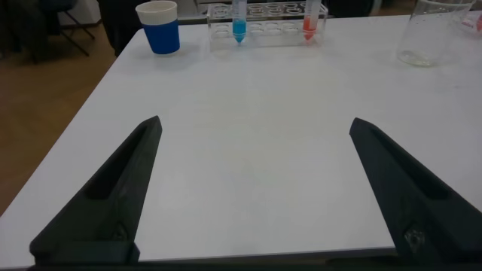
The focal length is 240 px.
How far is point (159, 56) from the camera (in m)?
0.506
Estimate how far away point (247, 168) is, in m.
0.285
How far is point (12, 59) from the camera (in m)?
2.203
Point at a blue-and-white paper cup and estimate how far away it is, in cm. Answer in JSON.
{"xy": [153, 22], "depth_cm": 45.1}
